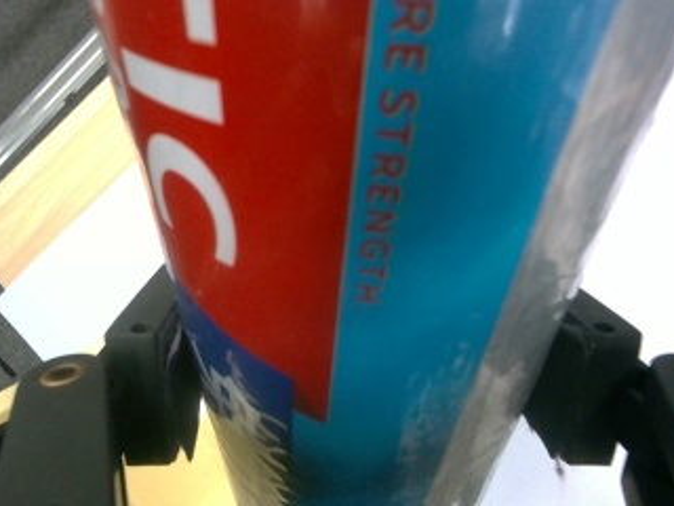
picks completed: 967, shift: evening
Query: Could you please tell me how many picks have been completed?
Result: 967 picks have been completed.
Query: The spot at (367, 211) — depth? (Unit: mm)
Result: 45
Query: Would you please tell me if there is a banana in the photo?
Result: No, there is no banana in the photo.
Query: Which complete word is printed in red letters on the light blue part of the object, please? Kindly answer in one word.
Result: Strength
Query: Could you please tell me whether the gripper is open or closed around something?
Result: The gripper is closed around an object.
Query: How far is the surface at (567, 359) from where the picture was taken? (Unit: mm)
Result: 77
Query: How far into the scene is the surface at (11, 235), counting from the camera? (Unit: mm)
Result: 435
